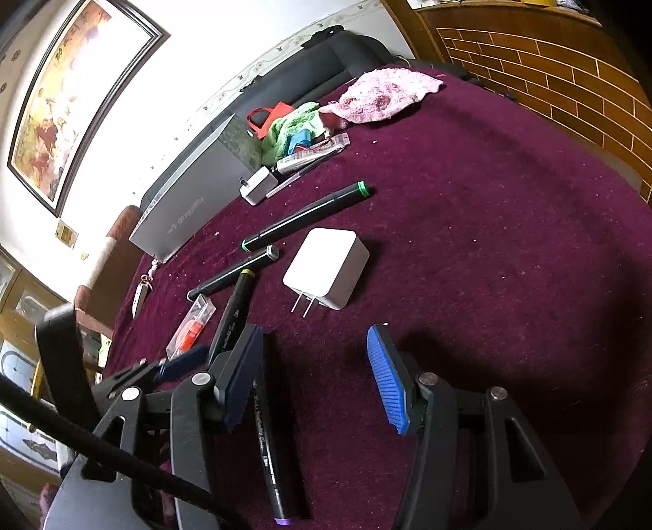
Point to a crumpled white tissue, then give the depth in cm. Not visible.
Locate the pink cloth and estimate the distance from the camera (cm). column 387, row 95, 24 centimetres
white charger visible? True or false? True.
